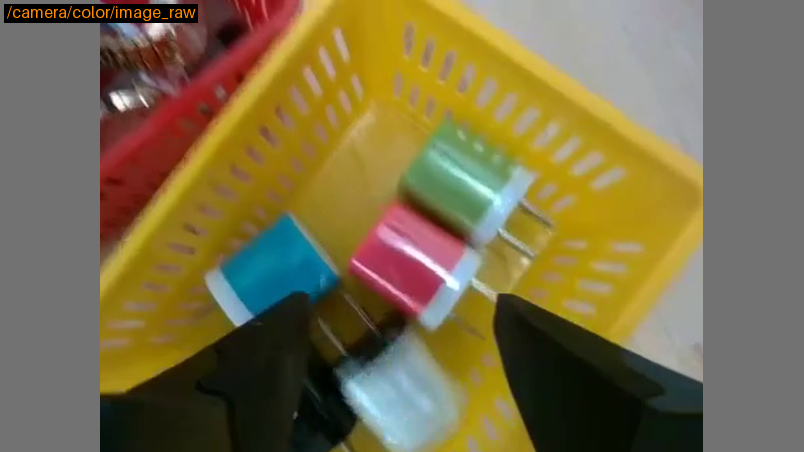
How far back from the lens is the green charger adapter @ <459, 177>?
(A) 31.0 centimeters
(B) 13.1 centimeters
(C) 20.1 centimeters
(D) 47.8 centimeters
(B) 13.1 centimeters

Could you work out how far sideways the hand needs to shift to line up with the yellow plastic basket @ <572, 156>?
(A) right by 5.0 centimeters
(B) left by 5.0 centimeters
(A) right by 5.0 centimeters

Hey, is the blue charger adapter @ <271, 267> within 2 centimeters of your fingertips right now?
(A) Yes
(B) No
(B) No

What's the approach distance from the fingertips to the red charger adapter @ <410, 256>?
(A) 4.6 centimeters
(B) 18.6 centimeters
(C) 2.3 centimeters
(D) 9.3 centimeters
(C) 2.3 centimeters

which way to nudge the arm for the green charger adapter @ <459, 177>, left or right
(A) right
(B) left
(A) right

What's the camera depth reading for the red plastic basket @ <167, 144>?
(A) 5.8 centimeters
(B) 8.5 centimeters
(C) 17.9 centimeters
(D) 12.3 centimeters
(D) 12.3 centimeters

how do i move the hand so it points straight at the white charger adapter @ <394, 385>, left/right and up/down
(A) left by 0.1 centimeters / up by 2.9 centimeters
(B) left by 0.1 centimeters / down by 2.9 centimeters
(B) left by 0.1 centimeters / down by 2.9 centimeters

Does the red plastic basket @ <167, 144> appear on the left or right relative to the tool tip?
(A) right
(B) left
(B) left

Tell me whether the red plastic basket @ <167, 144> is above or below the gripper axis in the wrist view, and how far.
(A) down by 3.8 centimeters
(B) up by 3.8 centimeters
(B) up by 3.8 centimeters

